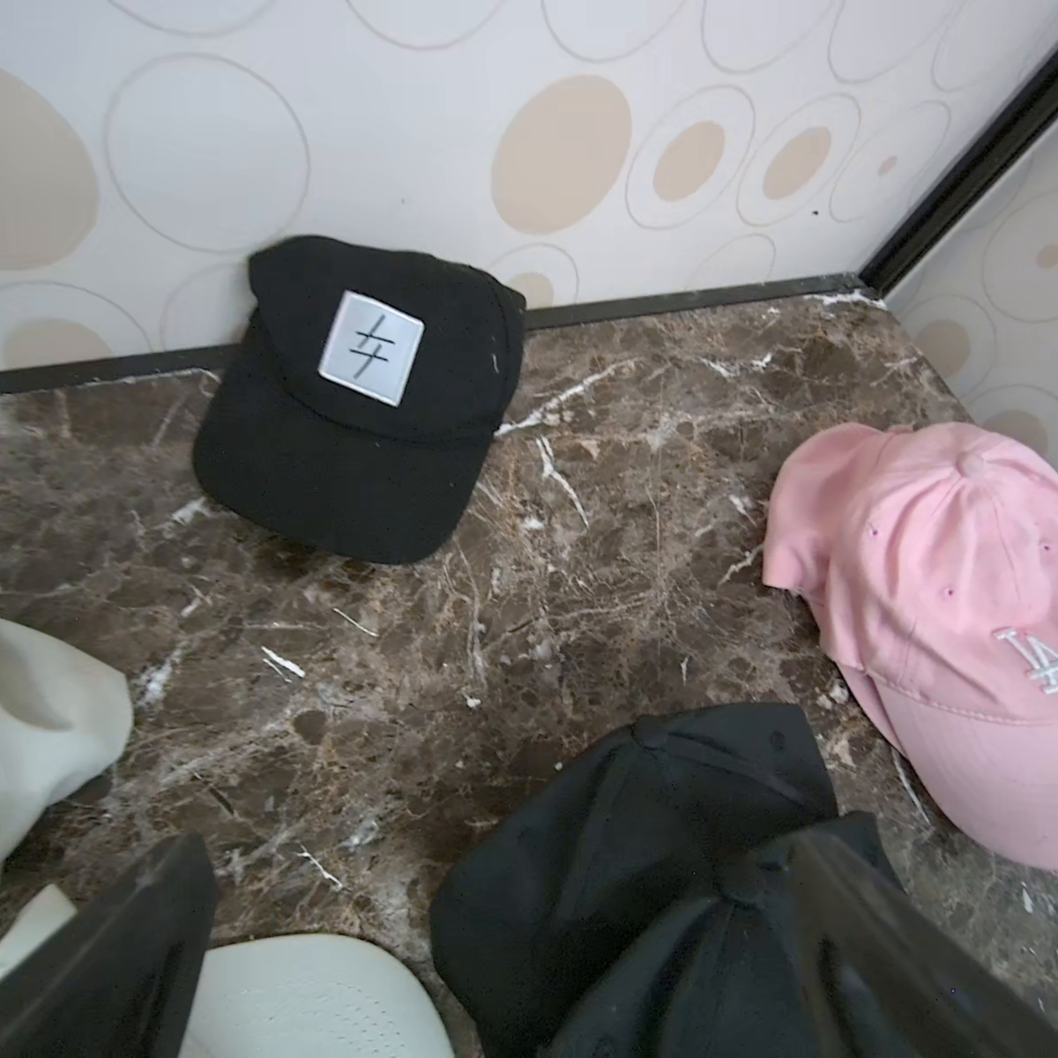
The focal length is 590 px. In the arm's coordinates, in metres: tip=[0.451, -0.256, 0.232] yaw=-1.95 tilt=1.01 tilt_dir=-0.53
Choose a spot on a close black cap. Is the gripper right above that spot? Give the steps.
Close black cap: at (369, 380)
Where the gripper would land: (388, 882)
Gap right in the picture ≈ -0.037 m
Gap up in the picture ≈ 0.241 m
Picture right, in the arm's axes = (cos(yaw), sin(yaw)) = (cos(-1.95), sin(-1.95)) = (-0.370, -0.929)
Picture up, in the arm's axes = (-sin(yaw), cos(yaw)) = (0.929, -0.370)
Move = gap right × picture right + gap up × picture up = -0.037 × (-0.370, -0.929) + 0.241 × (0.929, -0.370) = (0.238, -0.055) m
Goal = tip + move = (0.451, -0.256) + (0.238, -0.055) = (0.689, -0.311) m
Distance to move = √(0.238² + (-0.055)²) = 0.244 m
Lined up (within 0.02 m)? 0.244 ≥ 0.02, so no
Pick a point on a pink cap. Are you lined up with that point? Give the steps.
Pink cap: at (921, 531)
Where the gripper would land: (388, 882)
Gap right in the picture ≈ 0.298 m
Gap up in the picture ≈ 0.174 m
Picture right, in the arm's axes = (cos(yaw), sin(yaw)) = (cos(-1.95), sin(-1.95)) = (-0.370, -0.929)
Picture up, in the arm's axes = (-sin(yaw), cos(yaw)) = (0.929, -0.370)
Move = gap right × picture right + gap up × picture up = 0.298 × (-0.370, -0.929) + 0.174 × (0.929, -0.370) = (0.051, -0.341) m
Goal = tip + move = (0.451, -0.256) + (0.051, -0.341) = (0.502, -0.597) m
Distance to move = √(0.051² + (-0.341)²) = 0.345 m
Lined up (within 0.02 m)? 0.345 ≥ 0.02, so no
